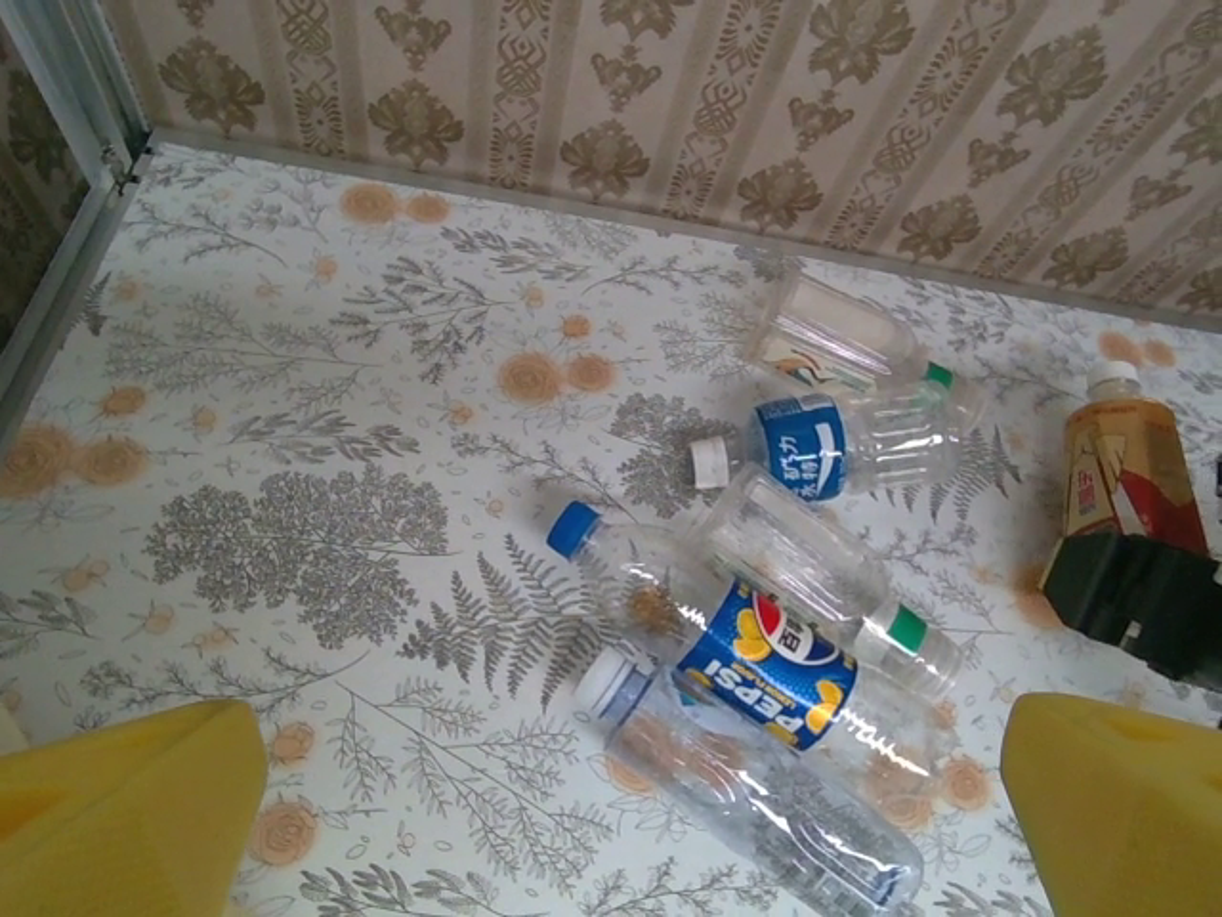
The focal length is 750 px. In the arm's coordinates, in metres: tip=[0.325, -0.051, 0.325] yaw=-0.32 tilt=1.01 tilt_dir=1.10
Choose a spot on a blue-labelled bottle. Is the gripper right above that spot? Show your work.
Blue-labelled bottle: pixel (829, 447)
Where the gripper would land: (487, 858)
Offset right in the image ≈ 0.177 m
Offset up in the image ≈ 0.209 m
Image right, in the arm's axes = (cos(yaw), sin(yaw)) = (cos(-0.32), sin(-0.32)) = (0.949, -0.315)
Image up, in the arm's axes = (-sin(yaw), cos(yaw)) = (0.315, 0.949)
Move = offset right × image right + offset up × image up = 0.177 × (0.949, -0.315) + 0.209 × (0.315, 0.949) = (0.234, 0.143) m
Goal = tip + move = (0.325, -0.051) + (0.234, 0.143) = (0.559, 0.092) m
Length of the move = √(0.234² + 0.143²) = 0.274 m
Lined up (within 0.02 m)? 0.274 ≥ 0.02, so no
